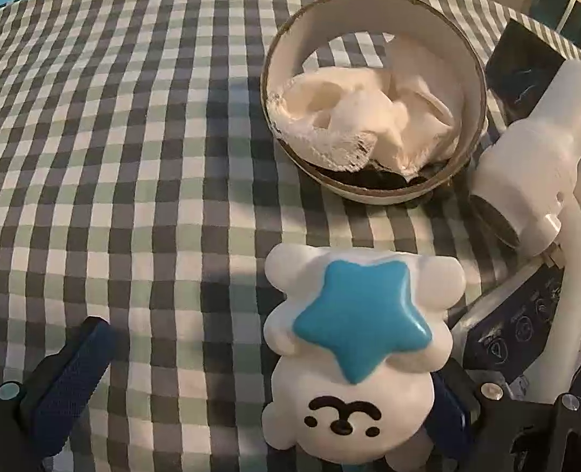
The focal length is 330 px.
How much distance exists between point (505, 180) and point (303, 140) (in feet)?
0.27

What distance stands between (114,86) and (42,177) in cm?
5.9

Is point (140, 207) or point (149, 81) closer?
point (140, 207)

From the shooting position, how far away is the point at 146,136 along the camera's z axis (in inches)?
5.20

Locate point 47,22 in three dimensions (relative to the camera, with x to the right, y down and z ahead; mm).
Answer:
(-168, -154, 152)

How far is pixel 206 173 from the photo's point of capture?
13.0 cm

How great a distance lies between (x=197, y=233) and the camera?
0.12 meters

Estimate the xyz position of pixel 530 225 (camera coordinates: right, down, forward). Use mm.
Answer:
(95, -3, 105)

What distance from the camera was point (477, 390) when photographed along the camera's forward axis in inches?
2.90

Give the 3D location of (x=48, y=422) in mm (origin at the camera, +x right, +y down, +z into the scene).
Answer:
(-57, 47, 55)

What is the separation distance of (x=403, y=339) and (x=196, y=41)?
17.8 cm

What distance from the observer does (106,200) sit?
0.12 m

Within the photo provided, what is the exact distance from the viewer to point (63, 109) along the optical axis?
0.13 meters

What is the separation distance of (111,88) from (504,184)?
0.18 meters

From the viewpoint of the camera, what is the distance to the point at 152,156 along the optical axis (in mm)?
130

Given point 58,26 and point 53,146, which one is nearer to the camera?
point 53,146

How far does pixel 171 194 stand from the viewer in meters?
0.12

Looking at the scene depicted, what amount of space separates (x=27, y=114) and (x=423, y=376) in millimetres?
209

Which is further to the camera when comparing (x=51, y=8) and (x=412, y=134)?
(x=51, y=8)

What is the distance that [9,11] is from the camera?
0.14 m

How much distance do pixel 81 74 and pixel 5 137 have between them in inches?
2.20
